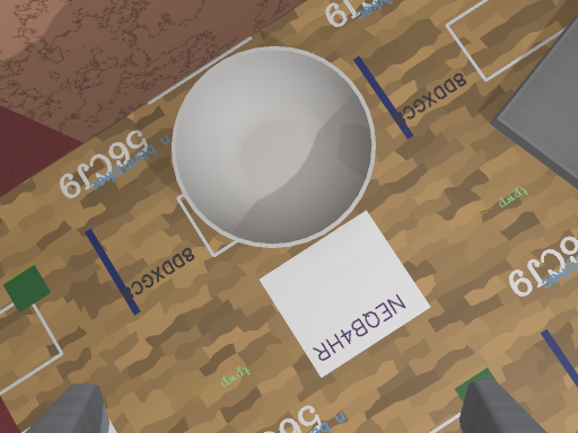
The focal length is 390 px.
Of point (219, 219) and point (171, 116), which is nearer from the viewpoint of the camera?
point (219, 219)

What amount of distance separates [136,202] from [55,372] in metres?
0.15

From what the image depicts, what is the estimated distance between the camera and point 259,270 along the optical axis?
1.059 feet

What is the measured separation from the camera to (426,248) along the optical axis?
319mm

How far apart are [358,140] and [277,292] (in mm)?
137

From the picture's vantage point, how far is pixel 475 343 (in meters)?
0.31

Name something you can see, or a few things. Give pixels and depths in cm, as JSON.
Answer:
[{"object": "bowl", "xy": [273, 147], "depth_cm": 32.5}]

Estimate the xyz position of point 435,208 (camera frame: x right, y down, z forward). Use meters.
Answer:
(0.119, -0.007, 0.321)

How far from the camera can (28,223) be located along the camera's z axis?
13.08 inches

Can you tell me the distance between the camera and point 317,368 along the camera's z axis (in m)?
0.32

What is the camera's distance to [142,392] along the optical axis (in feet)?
1.05

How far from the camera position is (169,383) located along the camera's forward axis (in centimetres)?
32.0

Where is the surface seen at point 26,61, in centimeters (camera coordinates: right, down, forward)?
(-39.0, -23.0, 58.6)

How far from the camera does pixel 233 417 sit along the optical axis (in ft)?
1.04

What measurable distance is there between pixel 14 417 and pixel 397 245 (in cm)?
34.3

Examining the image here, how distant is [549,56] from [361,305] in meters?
0.25

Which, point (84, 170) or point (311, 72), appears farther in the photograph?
point (84, 170)
